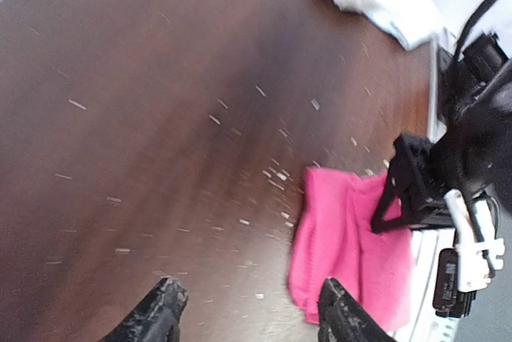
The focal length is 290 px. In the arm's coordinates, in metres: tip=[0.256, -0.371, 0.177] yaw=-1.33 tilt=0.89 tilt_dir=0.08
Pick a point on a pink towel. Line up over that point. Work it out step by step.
Pink towel: at (336, 245)
Spot straight below the gripper: (212, 281)
Offset right in the picture ≈ 0.117 m
Offset up in the picture ≈ 0.032 m
Picture right, in the arm's axes = (cos(yaw), sin(yaw)) = (cos(-1.33), sin(-1.33)) = (0.238, -0.971)
Picture up, in the arm's axes = (-sin(yaw), cos(yaw)) = (0.971, 0.238)
Move = offset right × picture right + offset up × picture up = 0.117 × (0.238, -0.971) + 0.032 × (0.971, 0.238) = (0.059, -0.106) m
Goal = tip + move = (0.256, -0.371) + (0.059, -0.106) = (0.315, -0.477) m
Distance to move = √(0.059² + (-0.106)²) = 0.121 m
Lined up already (within 0.02 m)? 0.121 ≥ 0.02, so no
